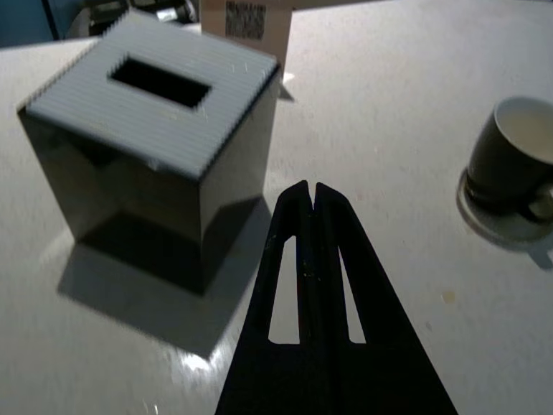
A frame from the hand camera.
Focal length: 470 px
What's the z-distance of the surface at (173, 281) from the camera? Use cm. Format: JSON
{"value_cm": 39.8}
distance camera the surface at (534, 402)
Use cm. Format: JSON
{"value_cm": 37.6}
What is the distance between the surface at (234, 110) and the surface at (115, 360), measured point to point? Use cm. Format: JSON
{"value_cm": 21.2}
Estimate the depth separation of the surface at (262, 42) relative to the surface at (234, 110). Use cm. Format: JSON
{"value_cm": 22.5}
